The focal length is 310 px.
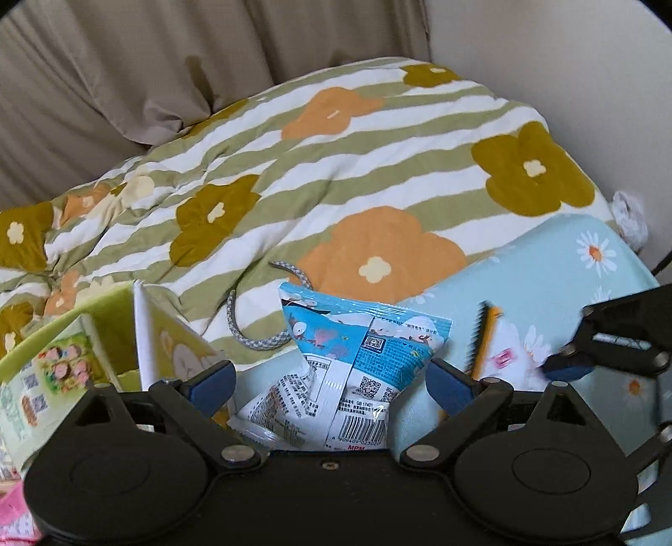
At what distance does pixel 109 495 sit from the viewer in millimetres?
38

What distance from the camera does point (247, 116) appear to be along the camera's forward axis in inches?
30.58

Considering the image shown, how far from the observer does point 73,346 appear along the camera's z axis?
0.131m

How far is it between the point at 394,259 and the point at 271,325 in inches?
8.60

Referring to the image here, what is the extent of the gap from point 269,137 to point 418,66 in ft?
1.836

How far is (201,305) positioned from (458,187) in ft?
1.690

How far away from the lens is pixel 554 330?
0.679 ft

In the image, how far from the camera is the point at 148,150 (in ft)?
2.874

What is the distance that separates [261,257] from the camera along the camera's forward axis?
55.0 cm

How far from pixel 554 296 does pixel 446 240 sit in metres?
0.281

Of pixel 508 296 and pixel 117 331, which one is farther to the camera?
pixel 508 296

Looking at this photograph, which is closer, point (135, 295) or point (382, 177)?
point (135, 295)

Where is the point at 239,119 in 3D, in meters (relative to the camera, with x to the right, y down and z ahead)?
(-0.264, -0.501, 0.779)

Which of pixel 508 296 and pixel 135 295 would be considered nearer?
pixel 135 295

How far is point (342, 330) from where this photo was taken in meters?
0.181

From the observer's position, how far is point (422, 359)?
167 millimetres

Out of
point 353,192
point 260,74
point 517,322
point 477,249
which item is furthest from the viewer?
point 260,74

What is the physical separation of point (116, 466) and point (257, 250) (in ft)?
1.693

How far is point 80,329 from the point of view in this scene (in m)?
0.143

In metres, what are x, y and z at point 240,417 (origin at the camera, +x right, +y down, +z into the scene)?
(-0.063, 0.087, 0.200)

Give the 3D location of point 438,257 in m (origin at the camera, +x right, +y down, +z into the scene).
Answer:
(0.169, -0.056, 0.473)

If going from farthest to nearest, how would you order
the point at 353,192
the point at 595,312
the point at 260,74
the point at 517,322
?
the point at 260,74
the point at 353,192
the point at 517,322
the point at 595,312

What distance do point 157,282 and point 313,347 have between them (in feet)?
1.778
